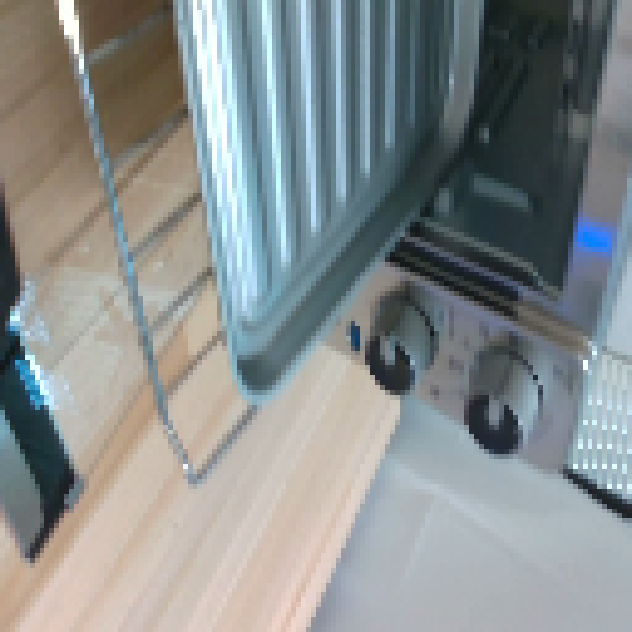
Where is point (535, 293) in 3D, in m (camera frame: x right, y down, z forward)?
(0.104, -0.007, 0.293)

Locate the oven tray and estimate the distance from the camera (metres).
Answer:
[323, 150], 0.265 metres

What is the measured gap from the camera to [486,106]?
36.5cm

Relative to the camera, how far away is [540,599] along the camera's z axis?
2.402 feet

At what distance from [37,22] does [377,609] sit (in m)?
0.620

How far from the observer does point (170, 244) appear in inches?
13.22

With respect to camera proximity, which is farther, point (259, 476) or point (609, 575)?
point (609, 575)

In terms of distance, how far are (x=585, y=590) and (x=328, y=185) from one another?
634 millimetres

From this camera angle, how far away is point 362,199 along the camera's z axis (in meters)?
0.298

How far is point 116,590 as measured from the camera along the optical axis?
1.196 ft

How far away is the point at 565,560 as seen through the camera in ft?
2.479

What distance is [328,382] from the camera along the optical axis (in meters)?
0.570

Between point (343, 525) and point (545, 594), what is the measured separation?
25.6 centimetres

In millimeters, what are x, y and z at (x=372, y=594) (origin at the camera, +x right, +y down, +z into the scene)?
(66, 250, 727)

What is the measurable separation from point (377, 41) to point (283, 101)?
0.222 feet

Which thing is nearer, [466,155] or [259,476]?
[466,155]

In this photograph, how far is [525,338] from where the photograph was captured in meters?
0.300

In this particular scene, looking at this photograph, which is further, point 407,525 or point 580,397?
point 407,525
